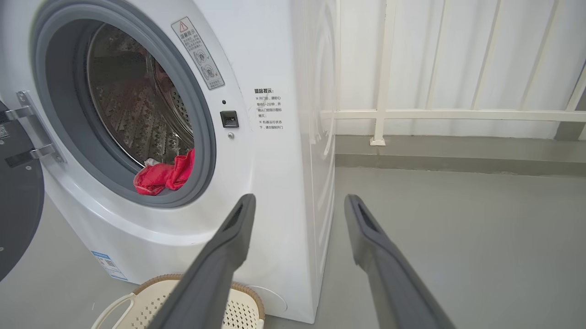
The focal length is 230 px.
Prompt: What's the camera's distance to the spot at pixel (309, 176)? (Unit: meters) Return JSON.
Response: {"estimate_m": 0.316}

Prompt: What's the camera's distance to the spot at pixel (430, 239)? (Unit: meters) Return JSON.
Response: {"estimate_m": 0.678}

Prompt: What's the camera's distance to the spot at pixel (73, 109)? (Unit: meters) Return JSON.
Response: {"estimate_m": 0.400}

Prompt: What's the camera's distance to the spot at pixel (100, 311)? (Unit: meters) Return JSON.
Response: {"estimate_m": 0.569}

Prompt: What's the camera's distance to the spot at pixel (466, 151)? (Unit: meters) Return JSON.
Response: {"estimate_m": 1.008}

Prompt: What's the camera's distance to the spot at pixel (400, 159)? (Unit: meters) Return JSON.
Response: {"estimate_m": 1.040}

